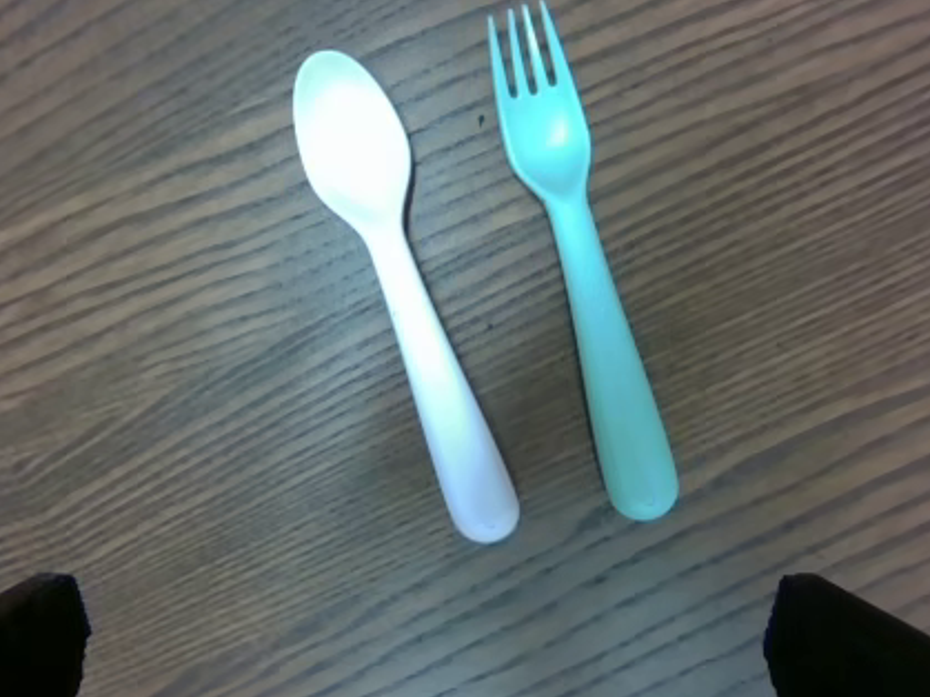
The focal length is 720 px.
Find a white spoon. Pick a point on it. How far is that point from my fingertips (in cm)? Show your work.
Where the fingertips would meet: pixel (413, 616), depth ~ 9.5 cm
White spoon: pixel (356, 152), depth ~ 21.9 cm
Forward = object depth - fingertip depth = 21.9 - 9.5 = 12.4 cm
Right of the fingertips ~ -1.8 cm
Down from the fingertips ~ -9.6 cm
Total distance = sqrt(forward**2 + right**2 + down**2) = sqrt(12.4**2 + (-1.8)**2 + (-9.6)**2) = 15.8 cm
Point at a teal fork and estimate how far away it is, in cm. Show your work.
Position in the image: (542, 114)
Edges: (510, 12), (655, 518)
Span in the image = sqrt((655 - 510)**2 + (518 - 12)**2) = 526 px
Actual span ~ 16.3 cm
Depth = focal length * actual span / span in the image = 720 * 16.3 / 526 = 22.3 cm
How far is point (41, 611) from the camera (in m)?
0.09
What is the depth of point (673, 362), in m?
0.23
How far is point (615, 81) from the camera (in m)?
0.22
